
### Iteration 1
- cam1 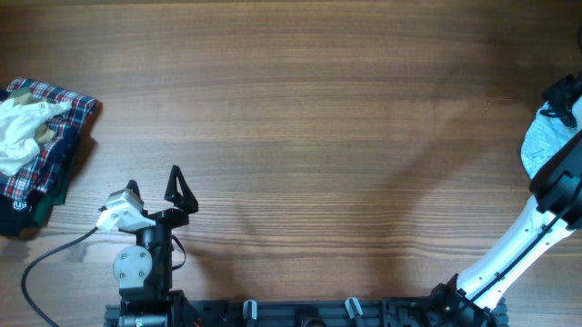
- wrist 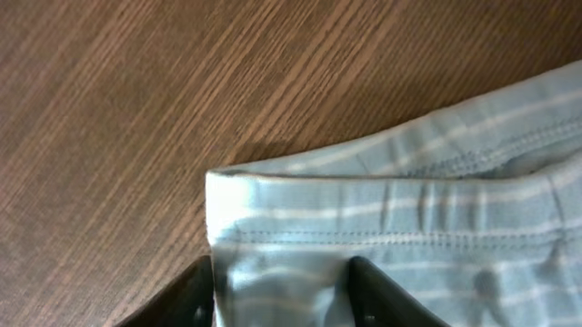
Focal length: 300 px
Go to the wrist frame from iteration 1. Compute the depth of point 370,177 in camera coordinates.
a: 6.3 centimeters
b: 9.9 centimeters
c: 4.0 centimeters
b

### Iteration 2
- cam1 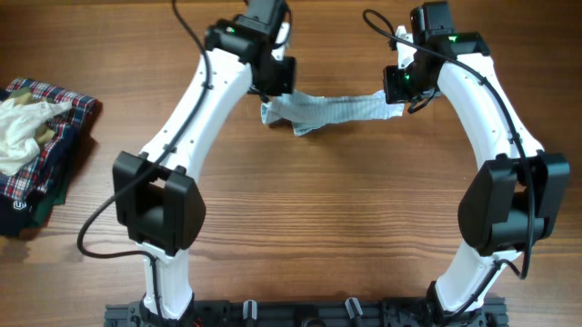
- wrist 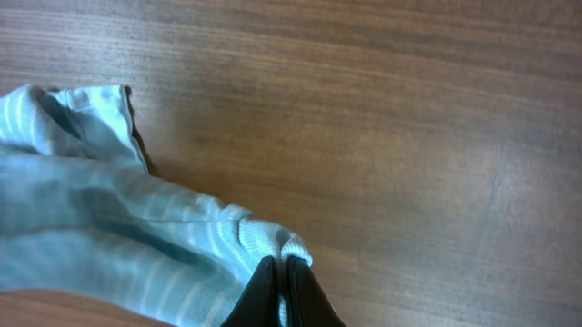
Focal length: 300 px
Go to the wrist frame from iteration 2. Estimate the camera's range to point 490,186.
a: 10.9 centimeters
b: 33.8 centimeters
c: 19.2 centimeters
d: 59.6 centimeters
c
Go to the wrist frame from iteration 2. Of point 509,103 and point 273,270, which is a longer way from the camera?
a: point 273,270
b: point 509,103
b
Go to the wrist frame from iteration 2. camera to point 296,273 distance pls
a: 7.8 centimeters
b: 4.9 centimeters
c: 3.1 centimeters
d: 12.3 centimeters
a
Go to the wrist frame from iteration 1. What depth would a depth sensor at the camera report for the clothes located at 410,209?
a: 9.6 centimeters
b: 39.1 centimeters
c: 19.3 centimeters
a
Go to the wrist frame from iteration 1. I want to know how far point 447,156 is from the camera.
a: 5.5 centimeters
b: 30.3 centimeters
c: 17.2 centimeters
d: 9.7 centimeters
d
